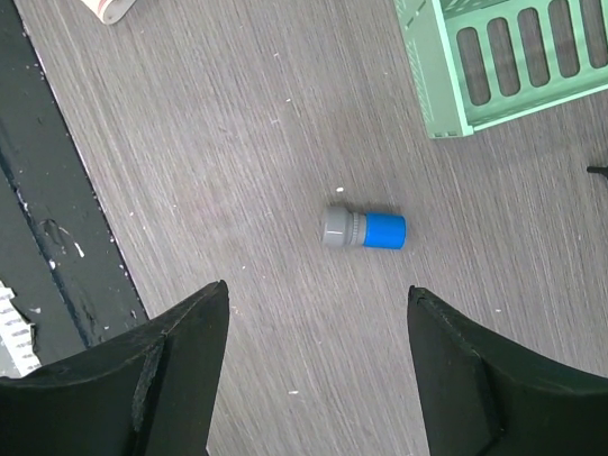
Query: Estimate the camera's range to the point at (129, 252).
A: 373 mm B: 212 mm C: 120 mm
Result: A
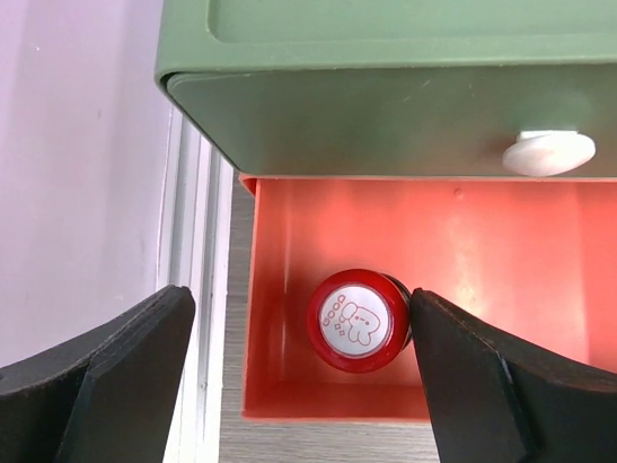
Query: Estimate the camera's range to the point at (404, 461).
A: 271 mm B: 472 mm
Result: A
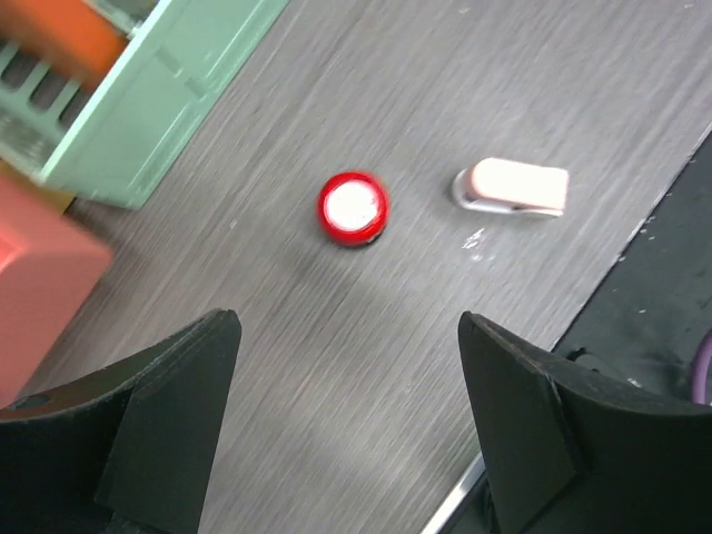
Query: Estimate the camera's range to the point at (486, 200).
A: 144 mm B: 250 mm
Result: B
